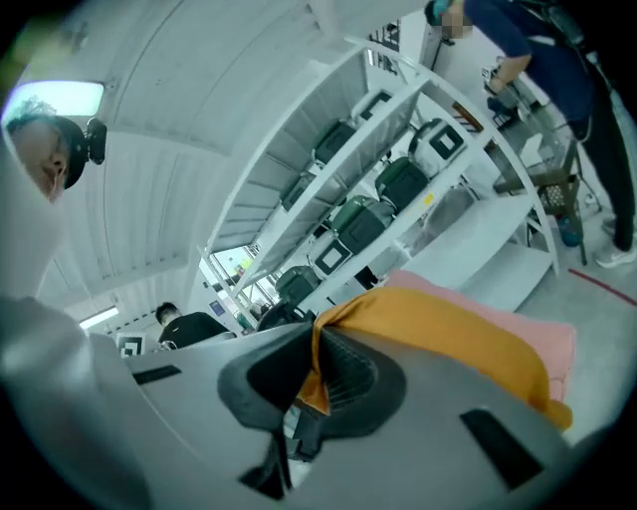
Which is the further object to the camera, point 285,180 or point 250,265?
point 285,180

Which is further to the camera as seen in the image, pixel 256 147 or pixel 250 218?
pixel 256 147

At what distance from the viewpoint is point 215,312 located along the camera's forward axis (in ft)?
11.264

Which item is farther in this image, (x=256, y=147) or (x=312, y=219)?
(x=256, y=147)

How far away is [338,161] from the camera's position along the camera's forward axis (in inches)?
24.39

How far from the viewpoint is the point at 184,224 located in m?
1.691

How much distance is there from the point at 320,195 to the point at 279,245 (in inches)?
17.98

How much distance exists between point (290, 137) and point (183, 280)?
119.99 inches

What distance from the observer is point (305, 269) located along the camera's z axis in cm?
108.1

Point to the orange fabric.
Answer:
(448, 340)

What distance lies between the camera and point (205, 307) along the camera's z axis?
10.893ft

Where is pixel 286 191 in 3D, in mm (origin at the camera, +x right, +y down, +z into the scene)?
(-212, -391, 919)

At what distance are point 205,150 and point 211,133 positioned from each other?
0.827ft

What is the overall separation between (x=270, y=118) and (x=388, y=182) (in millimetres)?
1429

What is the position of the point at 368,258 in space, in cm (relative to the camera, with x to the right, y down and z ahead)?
(23.4, 3.0, 68.2)

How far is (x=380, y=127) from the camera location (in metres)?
0.626

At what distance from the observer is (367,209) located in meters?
0.718

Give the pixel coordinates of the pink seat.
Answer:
[542, 334]

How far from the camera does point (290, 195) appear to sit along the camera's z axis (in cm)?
91.2
